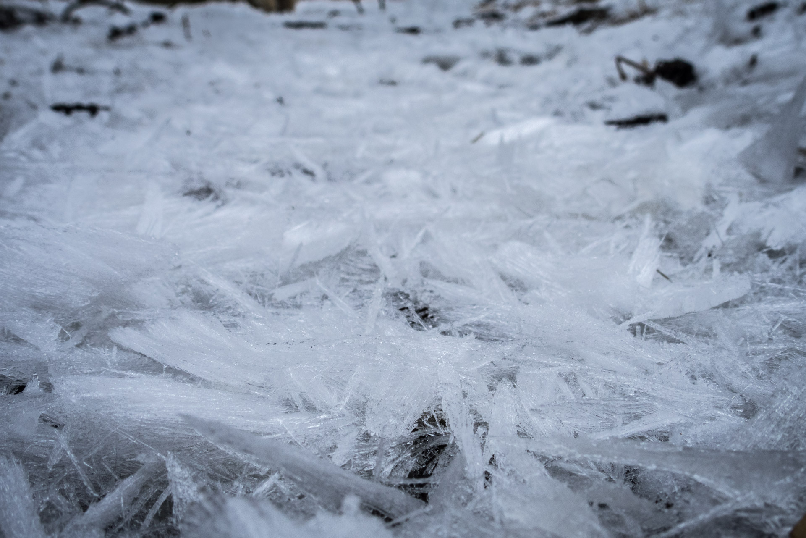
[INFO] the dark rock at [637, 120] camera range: 273 millimeters
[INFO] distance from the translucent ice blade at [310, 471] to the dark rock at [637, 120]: 265 millimeters
